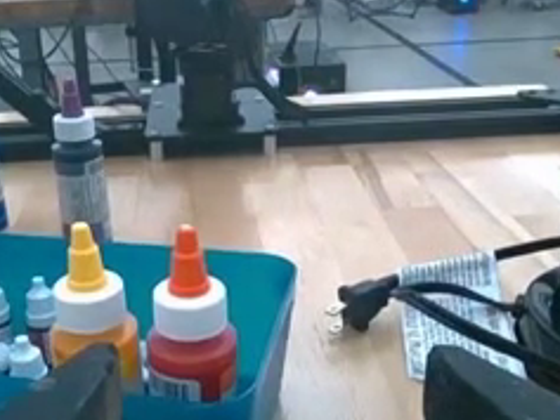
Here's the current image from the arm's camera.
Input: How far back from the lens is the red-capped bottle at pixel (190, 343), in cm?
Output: About 27 cm
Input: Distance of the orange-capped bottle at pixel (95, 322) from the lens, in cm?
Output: About 28 cm
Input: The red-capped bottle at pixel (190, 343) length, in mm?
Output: About 61 mm
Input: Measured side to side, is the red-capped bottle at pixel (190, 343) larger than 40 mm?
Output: No
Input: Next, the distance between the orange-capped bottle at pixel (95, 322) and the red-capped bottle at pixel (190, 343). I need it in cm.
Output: About 4 cm
